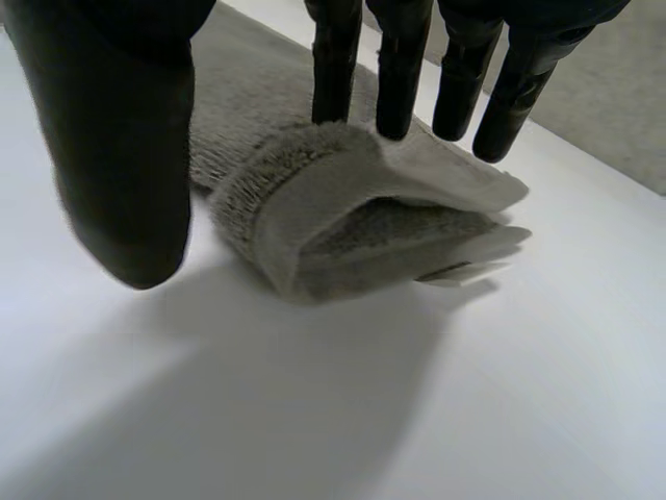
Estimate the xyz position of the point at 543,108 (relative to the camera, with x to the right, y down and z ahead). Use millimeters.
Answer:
(310, -199, 588)

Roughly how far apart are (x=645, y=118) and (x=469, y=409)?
565mm

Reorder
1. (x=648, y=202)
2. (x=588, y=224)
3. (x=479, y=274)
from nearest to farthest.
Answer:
(x=479, y=274) → (x=588, y=224) → (x=648, y=202)

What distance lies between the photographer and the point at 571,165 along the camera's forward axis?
1.584 ft

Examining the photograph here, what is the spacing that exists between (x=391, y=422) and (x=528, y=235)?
0.606 ft

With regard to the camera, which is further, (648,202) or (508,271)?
(648,202)

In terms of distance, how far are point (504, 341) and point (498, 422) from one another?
1.61 inches

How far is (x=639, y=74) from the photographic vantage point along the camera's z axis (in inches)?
20.33

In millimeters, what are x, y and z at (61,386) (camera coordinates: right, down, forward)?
(-79, 41, 119)

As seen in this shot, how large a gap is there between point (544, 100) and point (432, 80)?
178 millimetres

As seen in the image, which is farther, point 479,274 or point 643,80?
point 643,80

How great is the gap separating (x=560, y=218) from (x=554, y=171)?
0.130 m

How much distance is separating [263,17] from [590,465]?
48.4cm

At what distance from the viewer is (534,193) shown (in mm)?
352

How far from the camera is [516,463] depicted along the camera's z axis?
0.148 meters

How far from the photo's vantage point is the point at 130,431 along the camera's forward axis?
0.119 m

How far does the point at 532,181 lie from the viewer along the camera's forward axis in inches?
14.71

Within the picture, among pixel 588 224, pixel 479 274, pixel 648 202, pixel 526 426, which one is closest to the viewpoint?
pixel 526 426

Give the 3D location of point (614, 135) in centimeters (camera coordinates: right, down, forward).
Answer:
(38.8, -15.1, 55.3)

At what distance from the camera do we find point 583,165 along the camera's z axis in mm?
507

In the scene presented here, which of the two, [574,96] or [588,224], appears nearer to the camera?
[588,224]

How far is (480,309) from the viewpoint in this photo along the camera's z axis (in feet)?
0.638

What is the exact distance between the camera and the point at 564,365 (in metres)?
0.189
